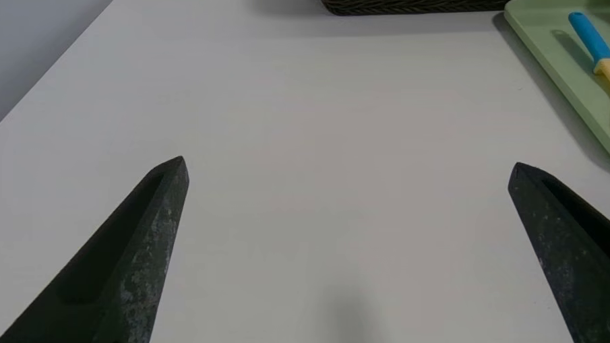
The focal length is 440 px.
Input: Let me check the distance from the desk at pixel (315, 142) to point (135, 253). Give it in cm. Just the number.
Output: 21.5
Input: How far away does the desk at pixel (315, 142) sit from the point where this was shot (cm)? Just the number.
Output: 29.3
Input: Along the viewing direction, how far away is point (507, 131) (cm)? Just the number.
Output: 28.9
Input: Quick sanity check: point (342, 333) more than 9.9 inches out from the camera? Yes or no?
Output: No
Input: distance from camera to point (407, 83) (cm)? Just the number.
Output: 34.3
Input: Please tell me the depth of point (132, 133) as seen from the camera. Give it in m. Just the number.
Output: 0.315
